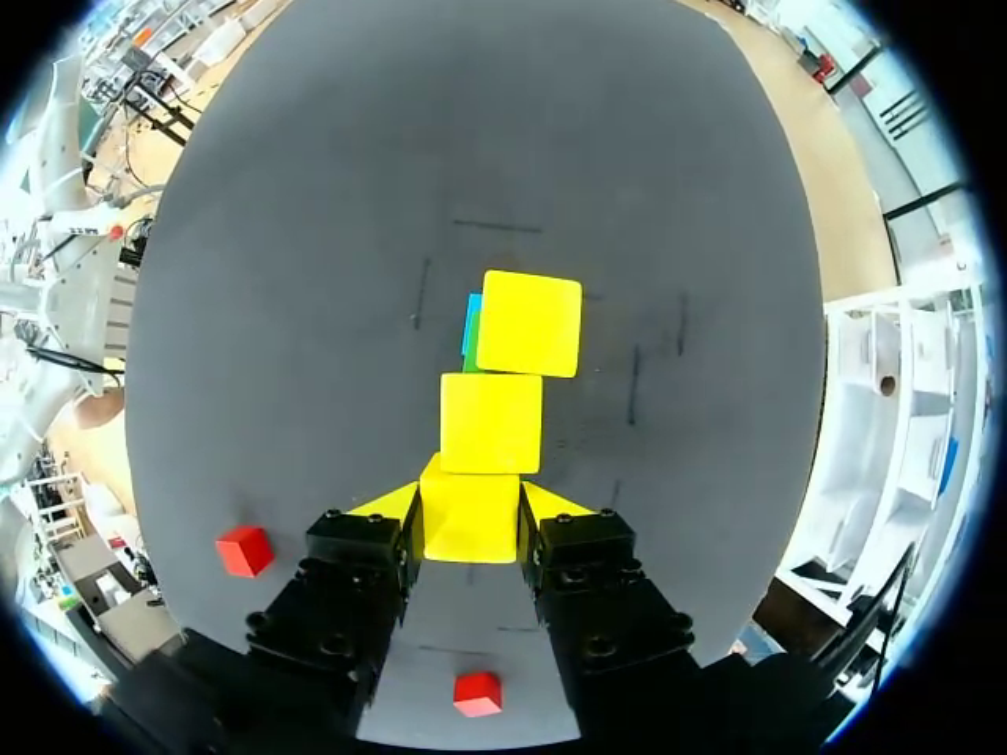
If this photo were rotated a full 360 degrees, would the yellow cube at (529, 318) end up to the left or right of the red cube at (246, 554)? right
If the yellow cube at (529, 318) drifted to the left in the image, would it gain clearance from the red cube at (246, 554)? no
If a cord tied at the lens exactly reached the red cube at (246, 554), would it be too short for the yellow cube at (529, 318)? no
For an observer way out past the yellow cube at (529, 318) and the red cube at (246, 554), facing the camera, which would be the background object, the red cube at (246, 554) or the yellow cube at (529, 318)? the yellow cube
